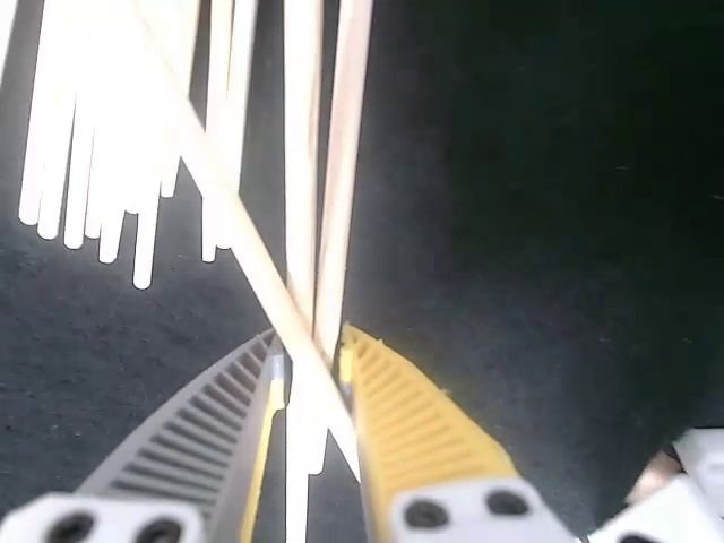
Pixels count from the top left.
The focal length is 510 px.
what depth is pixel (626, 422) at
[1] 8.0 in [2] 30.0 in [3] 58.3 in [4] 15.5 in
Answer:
1
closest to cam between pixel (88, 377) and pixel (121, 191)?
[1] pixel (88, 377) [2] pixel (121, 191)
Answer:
2
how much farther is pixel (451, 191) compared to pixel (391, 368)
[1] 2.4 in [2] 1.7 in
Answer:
1
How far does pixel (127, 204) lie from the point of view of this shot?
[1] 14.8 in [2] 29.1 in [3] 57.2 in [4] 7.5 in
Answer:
4
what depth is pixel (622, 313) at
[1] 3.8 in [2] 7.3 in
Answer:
2
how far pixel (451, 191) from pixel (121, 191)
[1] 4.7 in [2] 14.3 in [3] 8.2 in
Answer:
1
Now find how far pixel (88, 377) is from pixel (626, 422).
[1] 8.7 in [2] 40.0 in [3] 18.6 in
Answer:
1
